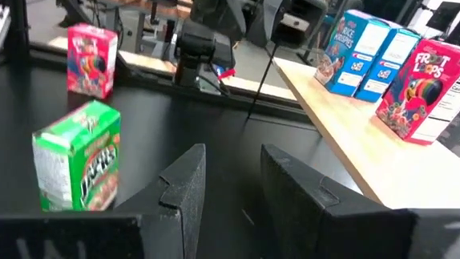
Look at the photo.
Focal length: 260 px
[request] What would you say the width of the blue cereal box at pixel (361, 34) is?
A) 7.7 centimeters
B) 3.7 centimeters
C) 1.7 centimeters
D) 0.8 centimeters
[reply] A
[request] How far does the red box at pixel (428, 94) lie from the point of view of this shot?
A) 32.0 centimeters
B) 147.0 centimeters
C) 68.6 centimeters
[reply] A
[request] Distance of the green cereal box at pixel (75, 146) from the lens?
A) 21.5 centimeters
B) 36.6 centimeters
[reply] A
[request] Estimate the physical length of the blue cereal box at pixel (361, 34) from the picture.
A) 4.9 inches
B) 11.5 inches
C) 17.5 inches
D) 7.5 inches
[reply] A
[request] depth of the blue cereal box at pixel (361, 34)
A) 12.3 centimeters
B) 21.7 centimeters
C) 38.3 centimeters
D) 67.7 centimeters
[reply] C
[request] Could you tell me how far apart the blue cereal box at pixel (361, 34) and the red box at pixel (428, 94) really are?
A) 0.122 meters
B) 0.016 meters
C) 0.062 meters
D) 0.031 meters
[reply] A
